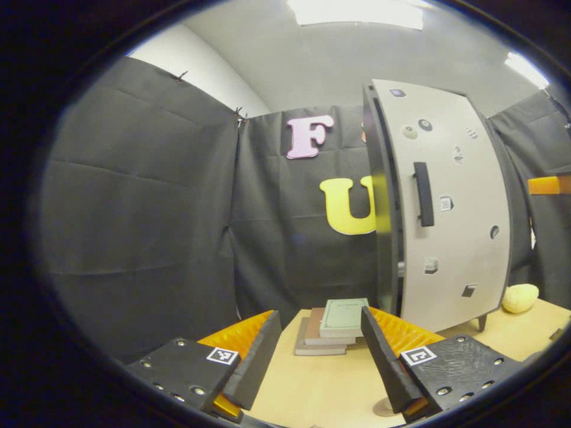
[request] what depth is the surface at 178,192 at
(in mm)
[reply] Looks like 775 mm.
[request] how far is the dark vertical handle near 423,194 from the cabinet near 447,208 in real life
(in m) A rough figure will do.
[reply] It comes to 0.09 m.
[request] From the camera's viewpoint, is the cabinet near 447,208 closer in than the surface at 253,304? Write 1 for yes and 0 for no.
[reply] 1
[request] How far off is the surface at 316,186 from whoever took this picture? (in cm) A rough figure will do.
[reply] Roughly 98 cm.
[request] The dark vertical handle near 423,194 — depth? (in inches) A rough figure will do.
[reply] Roughly 13 in.
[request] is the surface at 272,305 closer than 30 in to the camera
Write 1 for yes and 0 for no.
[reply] 0
